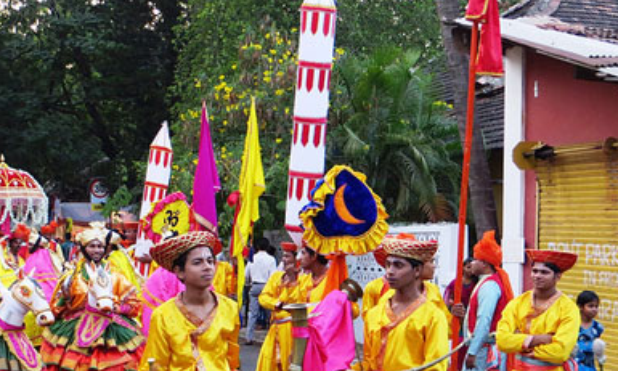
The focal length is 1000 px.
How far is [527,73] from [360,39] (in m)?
9.22

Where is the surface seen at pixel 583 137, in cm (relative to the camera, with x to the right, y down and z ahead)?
(305, -54, 1123)

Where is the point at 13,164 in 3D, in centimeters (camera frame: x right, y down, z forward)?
(-871, -61, 2911)

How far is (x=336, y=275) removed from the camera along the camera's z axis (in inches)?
241

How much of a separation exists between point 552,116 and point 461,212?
5971 millimetres

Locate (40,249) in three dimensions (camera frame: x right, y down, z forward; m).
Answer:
(-2.59, 0.62, 9.56)

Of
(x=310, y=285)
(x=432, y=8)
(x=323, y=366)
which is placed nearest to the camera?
(x=323, y=366)

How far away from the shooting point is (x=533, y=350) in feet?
23.0

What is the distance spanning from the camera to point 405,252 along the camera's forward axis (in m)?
5.54

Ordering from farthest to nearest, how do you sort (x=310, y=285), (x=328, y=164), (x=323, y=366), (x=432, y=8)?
1. (x=432, y=8)
2. (x=328, y=164)
3. (x=310, y=285)
4. (x=323, y=366)

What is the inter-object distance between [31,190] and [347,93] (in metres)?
8.62

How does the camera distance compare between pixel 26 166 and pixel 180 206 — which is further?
pixel 26 166

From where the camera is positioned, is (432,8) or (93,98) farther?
(93,98)

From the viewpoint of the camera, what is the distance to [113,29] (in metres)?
28.9

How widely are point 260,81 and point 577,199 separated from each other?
29.0 ft

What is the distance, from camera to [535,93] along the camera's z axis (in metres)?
12.0

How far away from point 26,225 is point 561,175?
6.30 meters

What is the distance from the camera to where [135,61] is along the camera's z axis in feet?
96.6

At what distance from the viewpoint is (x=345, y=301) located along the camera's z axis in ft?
17.9

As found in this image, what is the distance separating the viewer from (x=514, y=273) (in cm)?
1208

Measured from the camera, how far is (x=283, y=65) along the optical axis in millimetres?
18703

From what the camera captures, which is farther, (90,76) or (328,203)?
(90,76)

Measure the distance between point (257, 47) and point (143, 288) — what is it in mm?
10284
